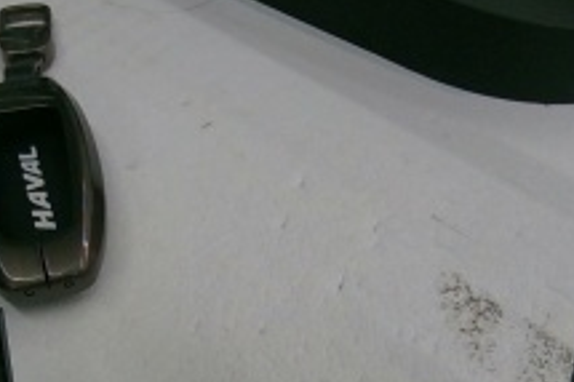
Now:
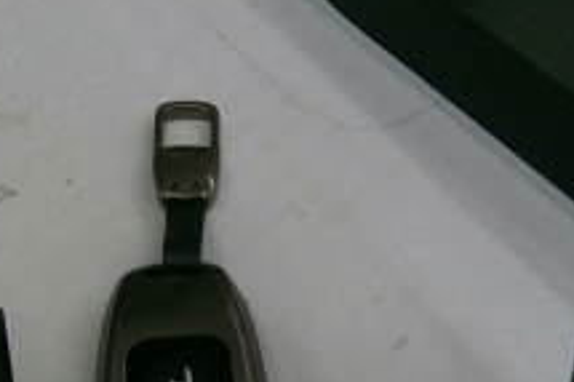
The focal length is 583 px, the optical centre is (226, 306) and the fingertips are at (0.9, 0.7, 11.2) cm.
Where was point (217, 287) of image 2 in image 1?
[48, 83]
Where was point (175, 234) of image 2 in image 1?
[15, 66]
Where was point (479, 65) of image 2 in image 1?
out of view
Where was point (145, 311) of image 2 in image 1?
out of view
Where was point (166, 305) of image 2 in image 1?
[8, 96]
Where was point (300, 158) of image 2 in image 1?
[119, 33]
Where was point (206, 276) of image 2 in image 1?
[42, 82]
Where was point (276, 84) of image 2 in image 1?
out of view
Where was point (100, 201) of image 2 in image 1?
out of view
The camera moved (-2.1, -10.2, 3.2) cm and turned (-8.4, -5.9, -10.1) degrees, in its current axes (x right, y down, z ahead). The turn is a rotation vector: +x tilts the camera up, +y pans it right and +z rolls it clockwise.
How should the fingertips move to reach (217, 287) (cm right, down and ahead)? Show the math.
In image 1: (48, 83)
Lens distortion: small
Without the rotation = (48, 83) rotated by (8.4, 5.9, 10.1) degrees = (152, -39)
Shift in y = -39 − 287 = -326 px
Pixels from centre = -39 − 306 = -345 px
Depth = (focal length × move down − pixels from centre × move ahead) ÷ shift = (583 × (-10.2) − (-345) × 3.2) ÷ (-326) = (-5946.6 − (-1104)) ÷ (-326) = -4842.6 ÷ (-326) = 14.9 cm
Right of the camera = (x − centre x) × depth ÷ focal length = (217 − 226) × 14.9 ÷ 583 = -0.2 cm
Down from the camera = (y − centre y) × depth ÷ focal length = (287 − 306) × 14.9 ÷ 583 = -0.5 cm
Offset = (right, down, depth) − fingertips = (-0.2, -0.5, 14.9) − (0.9, 0.7, 11.2) = (-1.1, -1.2, 3.7) cm
Would closing now pinch that exact spot? no
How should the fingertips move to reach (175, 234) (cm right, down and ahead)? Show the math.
In image 1: (15, 66)
Lens distortion: small
Without the rotation = (15, 66) rotated by (8.4, 5.9, 10.1) degrees = (121, -63)
Shift in y = -63 − 234 = -297 px
Pixels from centre = -63 − 306 = -369 px
Depth = (focal length × move down − pixels from centre × move ahead) ÷ shift = (583 × (-10.2) − (-369) × 3.2) ÷ (-297) = (-5946.6 − (-1180.8)) ÷ (-297) = -4765.8 ÷ (-297) = 16.0 cm
Right of the camera = (x − centre x) × depth ÷ focal length = (175 − 226) × 16.0 ÷ 583 = -1.4 cm
Down from the camera = (y − centre y) × depth ÷ focal length = (234 − 306) × 16.0 ÷ 583 = -2.0 cm
Offset = (right, down, depth) − fingertips = (-1.4, -2.0, 16.0) − (0.9, 0.7, 11.2) = (-2.3, -2.7, 4.8) cm
Would closing now pinch that exact spot? no
